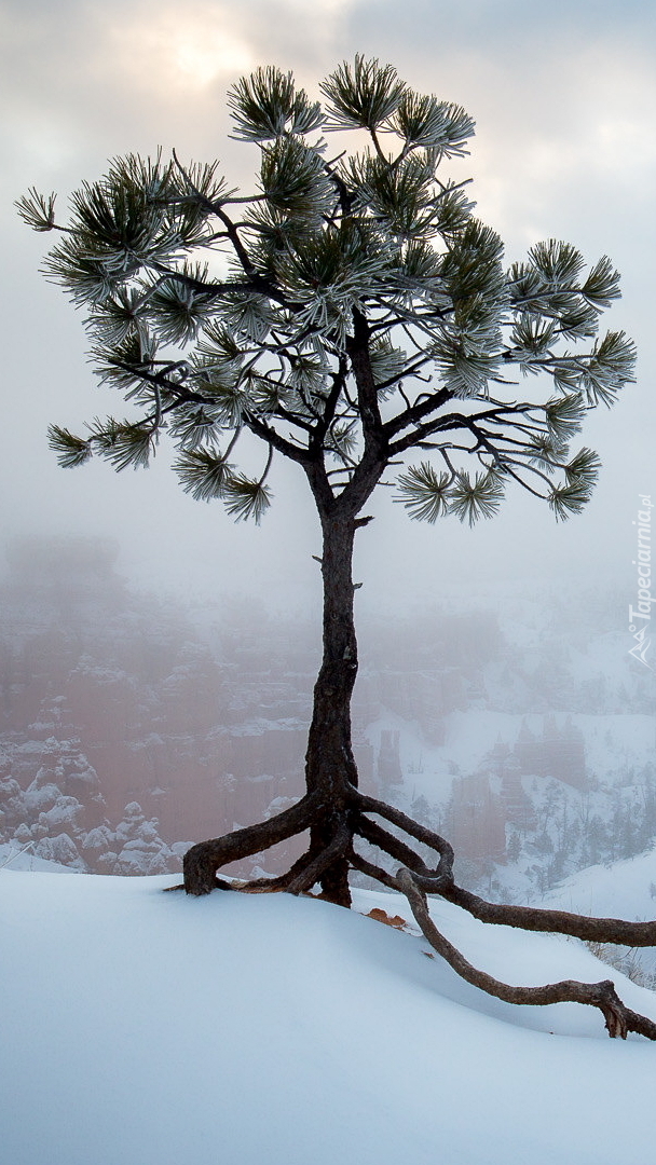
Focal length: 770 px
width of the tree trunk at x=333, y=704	0.11 m.
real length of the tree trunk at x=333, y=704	1.19 m.
